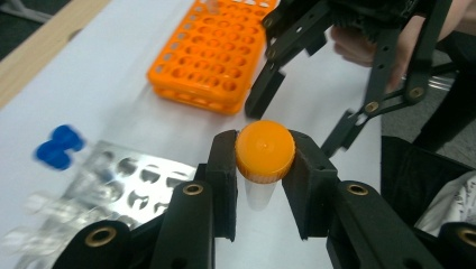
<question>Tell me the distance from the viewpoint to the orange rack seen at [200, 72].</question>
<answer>Around 30.9 cm</answer>
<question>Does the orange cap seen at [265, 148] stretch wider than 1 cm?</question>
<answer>Yep</answer>
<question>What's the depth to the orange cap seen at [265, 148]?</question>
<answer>Around 9.0 cm</answer>
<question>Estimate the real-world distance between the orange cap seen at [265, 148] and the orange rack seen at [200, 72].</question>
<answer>Around 24.2 cm</answer>
